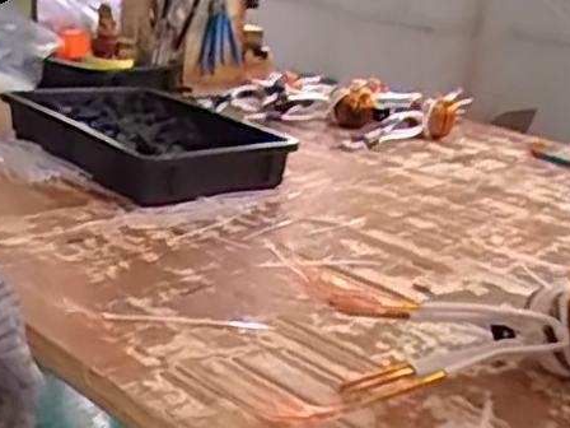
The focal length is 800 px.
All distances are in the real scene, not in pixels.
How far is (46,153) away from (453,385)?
2.172 feet

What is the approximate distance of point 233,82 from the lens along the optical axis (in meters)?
1.73

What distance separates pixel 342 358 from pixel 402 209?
0.43 meters

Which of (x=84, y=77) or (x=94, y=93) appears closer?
(x=94, y=93)

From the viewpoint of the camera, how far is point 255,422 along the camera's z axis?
0.53 metres

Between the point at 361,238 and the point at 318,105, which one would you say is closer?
the point at 361,238

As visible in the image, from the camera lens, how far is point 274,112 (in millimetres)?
1465

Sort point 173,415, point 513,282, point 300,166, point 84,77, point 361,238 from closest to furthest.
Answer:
point 173,415
point 513,282
point 361,238
point 300,166
point 84,77

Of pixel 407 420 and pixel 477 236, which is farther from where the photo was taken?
pixel 477 236

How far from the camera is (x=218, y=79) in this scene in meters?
1.70

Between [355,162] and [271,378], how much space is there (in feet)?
2.41

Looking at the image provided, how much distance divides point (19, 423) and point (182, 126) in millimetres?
799

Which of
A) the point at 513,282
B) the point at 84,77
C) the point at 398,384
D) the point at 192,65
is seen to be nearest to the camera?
the point at 398,384

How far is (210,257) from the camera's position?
0.81 meters

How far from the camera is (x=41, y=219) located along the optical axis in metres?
0.85

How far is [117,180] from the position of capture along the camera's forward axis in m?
0.95

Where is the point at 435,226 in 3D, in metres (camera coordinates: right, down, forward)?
(0.185, 0.015, 0.984)

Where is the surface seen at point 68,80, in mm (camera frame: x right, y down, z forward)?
(-393, -241, 1445)

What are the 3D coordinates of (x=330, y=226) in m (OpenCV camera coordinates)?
(0.054, 0.015, 0.962)

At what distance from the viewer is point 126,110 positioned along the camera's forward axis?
1223 millimetres

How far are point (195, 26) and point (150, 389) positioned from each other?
4.031 feet

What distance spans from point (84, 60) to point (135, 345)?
44.12 inches

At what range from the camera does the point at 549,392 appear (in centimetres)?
62.5
